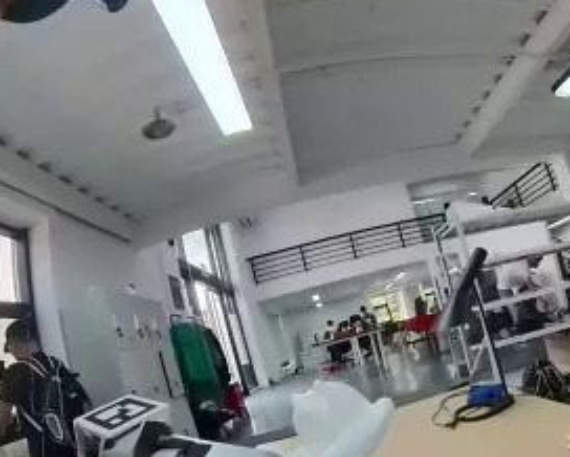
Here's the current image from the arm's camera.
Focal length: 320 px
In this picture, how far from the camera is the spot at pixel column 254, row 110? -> 225.1 centimetres.
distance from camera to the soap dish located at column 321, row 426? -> 16.1 centimetres.
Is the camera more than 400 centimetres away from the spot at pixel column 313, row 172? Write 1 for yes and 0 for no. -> 0
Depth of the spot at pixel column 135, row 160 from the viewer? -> 241.9 centimetres.
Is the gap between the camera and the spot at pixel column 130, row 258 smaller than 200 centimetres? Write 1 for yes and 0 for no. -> 0
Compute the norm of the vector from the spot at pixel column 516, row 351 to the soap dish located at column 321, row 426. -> 344.6 centimetres.
